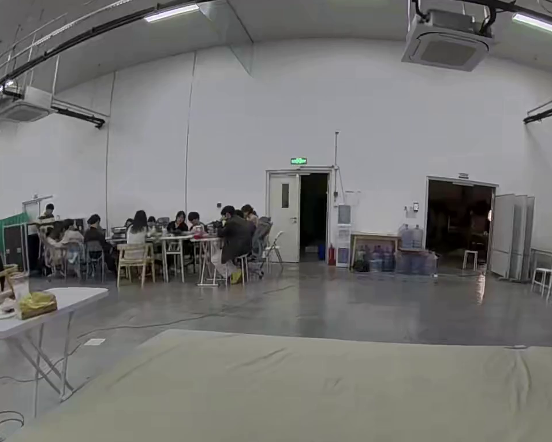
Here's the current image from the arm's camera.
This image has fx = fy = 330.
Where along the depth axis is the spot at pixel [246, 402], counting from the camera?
0.87 m
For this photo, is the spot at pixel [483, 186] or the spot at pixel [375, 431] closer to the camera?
The spot at pixel [375, 431]
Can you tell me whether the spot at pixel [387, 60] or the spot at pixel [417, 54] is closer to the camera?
The spot at pixel [417, 54]
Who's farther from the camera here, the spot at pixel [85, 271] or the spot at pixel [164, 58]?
The spot at pixel [164, 58]
